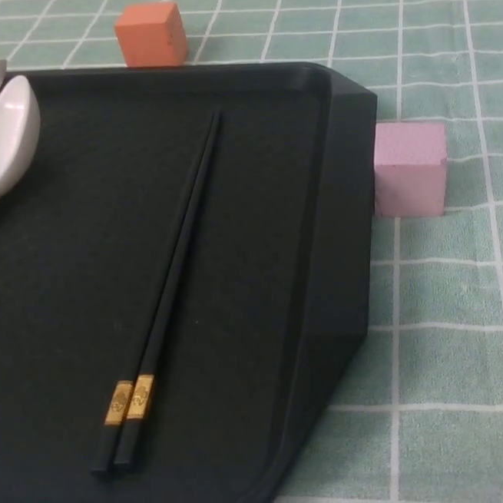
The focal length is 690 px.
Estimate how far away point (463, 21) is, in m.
0.50
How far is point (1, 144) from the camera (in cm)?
39.1
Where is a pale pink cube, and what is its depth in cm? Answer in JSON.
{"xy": [409, 168], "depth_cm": 33.1}
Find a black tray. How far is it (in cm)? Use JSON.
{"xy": [60, 381], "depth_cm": 29.5}
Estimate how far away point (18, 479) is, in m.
0.26
